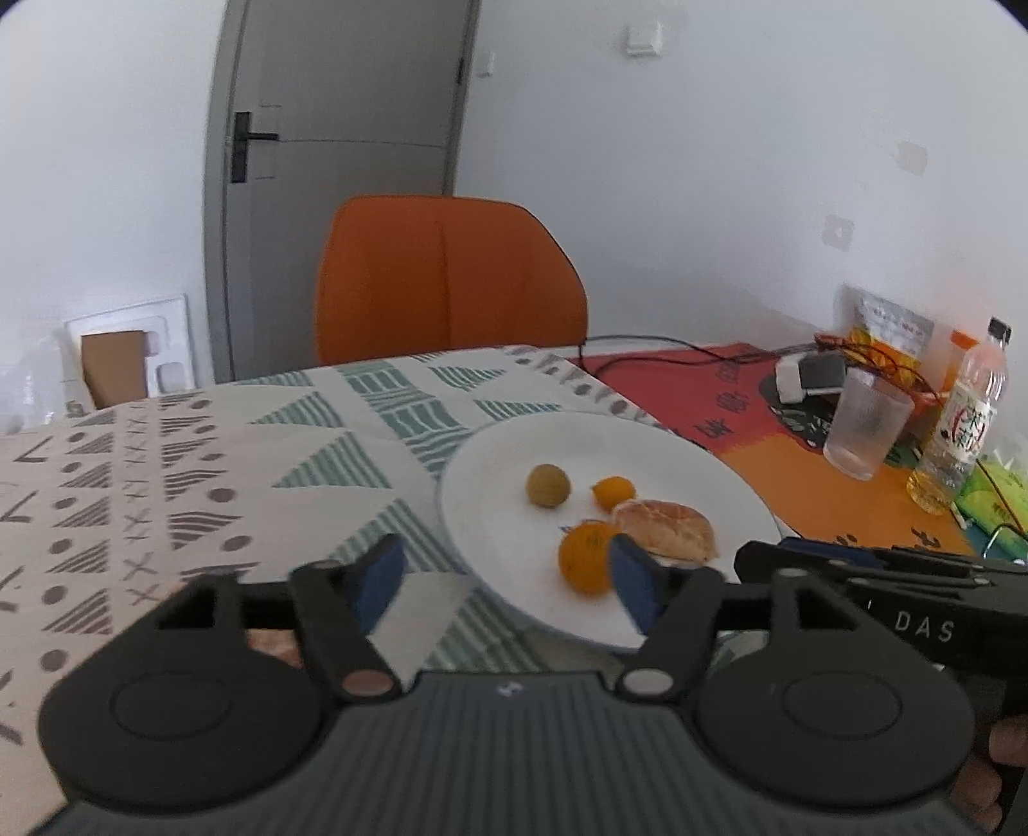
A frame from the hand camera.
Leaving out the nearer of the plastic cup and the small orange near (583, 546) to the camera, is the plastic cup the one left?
yes

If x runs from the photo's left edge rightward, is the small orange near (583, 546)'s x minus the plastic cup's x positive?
no

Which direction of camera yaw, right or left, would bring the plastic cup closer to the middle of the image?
right

